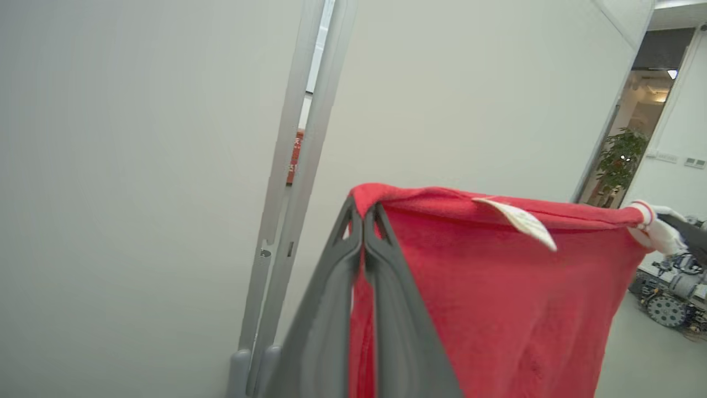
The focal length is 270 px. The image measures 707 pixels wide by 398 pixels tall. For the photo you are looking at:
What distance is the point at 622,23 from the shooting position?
30.49 inches

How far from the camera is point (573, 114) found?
82.6 centimetres

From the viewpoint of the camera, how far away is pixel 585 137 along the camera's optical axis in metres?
0.896

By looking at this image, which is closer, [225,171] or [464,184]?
[225,171]

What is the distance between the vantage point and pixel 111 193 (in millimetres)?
391

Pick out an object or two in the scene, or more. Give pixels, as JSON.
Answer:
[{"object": "garment", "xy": [496, 299]}]

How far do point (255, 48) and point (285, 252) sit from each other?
0.368m

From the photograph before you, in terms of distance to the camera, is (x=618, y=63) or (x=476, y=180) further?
(x=618, y=63)

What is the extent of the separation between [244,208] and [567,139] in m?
0.988

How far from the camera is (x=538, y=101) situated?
74.7cm

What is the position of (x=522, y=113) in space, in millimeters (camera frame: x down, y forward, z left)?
(-208, 732, -465)

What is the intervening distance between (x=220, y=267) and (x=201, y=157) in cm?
20.8

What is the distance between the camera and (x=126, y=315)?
45.2 cm

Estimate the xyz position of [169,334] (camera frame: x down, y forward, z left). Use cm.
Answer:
(27.5, 49.2, 35.0)

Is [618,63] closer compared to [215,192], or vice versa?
[215,192]

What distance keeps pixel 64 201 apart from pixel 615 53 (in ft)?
4.727

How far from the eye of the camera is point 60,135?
34.0 cm

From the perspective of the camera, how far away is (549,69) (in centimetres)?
72.6
